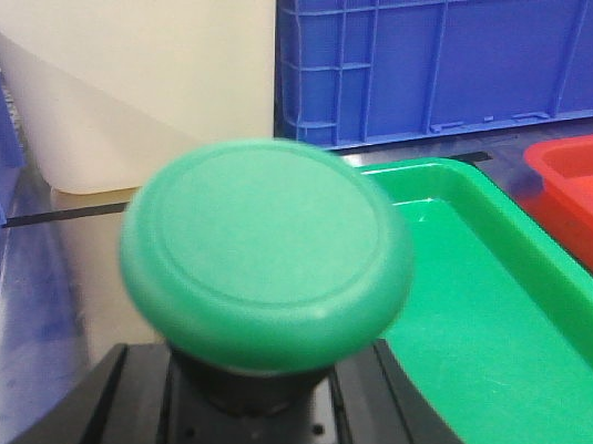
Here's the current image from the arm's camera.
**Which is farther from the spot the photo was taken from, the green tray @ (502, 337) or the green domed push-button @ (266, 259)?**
the green tray

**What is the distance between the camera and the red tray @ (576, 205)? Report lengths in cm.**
40.6 centimetres

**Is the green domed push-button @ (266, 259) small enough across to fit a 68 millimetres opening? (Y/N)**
Y

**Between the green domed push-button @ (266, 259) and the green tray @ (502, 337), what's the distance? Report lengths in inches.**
12.5 inches

